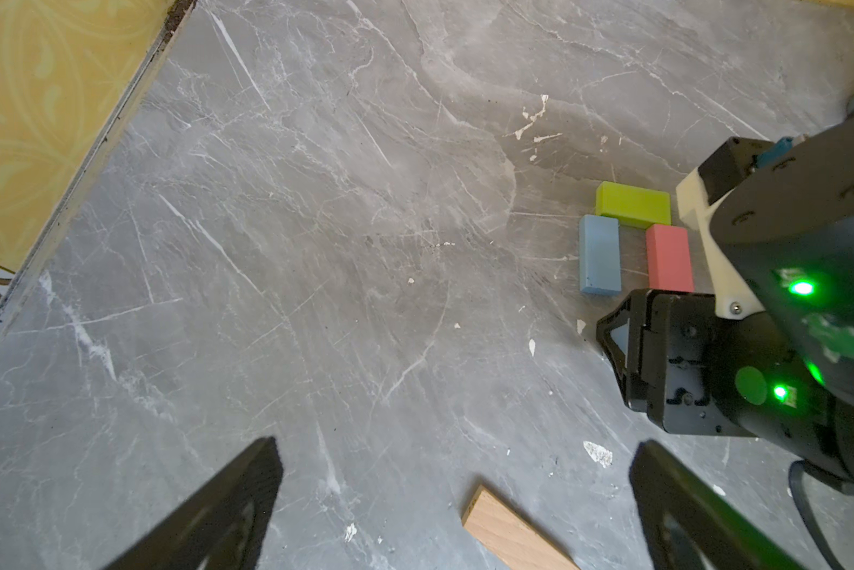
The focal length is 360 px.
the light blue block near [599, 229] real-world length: 6.3 cm
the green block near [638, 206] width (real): 3.3 cm
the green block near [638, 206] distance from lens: 31.3 cm
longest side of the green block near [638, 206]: 6.4 cm
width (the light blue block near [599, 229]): 3.3 cm
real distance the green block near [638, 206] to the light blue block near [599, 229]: 4.4 cm
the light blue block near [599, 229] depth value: 30.2 cm
